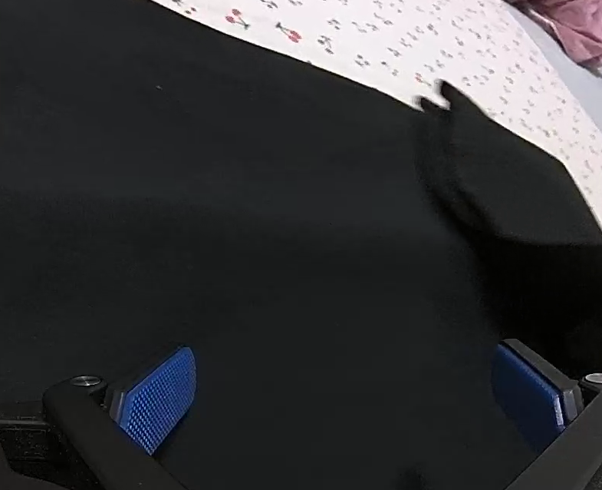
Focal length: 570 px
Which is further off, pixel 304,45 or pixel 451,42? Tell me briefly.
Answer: Of the two, pixel 304,45 and pixel 451,42, the farther is pixel 451,42.
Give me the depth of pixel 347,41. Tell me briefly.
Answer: The distance between the lens and pixel 347,41 is 35.6 cm.
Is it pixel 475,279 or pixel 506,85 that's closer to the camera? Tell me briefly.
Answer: Looking at pixel 475,279 and pixel 506,85, the camera sits closer to pixel 475,279.
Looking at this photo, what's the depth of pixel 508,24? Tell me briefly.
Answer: In this image, the depth of pixel 508,24 is roughly 68.1 cm.
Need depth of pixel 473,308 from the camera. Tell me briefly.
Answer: In camera coordinates, pixel 473,308 has a depth of 23.2 cm.
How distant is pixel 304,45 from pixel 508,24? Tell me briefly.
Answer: The distance from pixel 508,24 to pixel 304,45 is 48.2 cm.
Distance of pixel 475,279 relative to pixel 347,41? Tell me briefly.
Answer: From pixel 347,41 to pixel 475,279 it is 19.0 cm.
